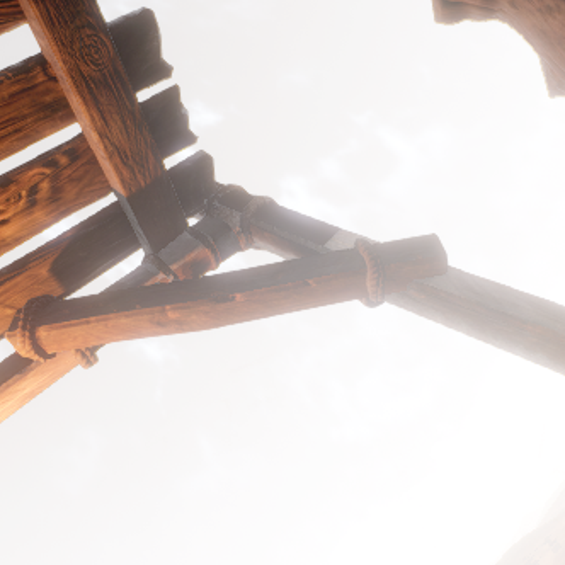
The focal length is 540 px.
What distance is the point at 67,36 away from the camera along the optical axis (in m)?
2.57

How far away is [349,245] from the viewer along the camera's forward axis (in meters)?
2.91

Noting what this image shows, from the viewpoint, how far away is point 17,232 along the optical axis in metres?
2.90

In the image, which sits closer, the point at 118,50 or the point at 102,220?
the point at 118,50

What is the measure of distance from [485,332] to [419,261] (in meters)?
0.46

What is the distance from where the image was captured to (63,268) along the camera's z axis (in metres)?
3.12

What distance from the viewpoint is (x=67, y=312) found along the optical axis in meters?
2.80

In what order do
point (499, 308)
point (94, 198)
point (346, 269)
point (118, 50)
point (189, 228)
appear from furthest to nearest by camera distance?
point (189, 228)
point (94, 198)
point (118, 50)
point (346, 269)
point (499, 308)

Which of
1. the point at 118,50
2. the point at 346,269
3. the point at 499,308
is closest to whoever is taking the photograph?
the point at 499,308

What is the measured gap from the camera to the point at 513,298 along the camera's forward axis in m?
2.38

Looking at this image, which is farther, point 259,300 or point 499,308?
point 259,300

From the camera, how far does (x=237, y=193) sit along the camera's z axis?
3.53m

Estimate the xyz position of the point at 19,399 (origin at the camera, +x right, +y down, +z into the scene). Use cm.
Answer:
(-133, 61, 288)

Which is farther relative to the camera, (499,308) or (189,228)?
(189,228)

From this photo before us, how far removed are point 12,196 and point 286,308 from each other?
1443 mm

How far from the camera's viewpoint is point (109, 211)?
321cm

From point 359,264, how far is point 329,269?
0.49ft

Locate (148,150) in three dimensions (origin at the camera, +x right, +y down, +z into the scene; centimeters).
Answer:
(-69, -69, 303)

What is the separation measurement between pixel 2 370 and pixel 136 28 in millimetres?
1857

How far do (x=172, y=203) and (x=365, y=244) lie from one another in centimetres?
123

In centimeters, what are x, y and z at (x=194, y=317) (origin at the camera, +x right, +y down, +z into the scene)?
(-42, 18, 271)

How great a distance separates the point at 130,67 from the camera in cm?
294

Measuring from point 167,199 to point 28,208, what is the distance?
28.0 inches
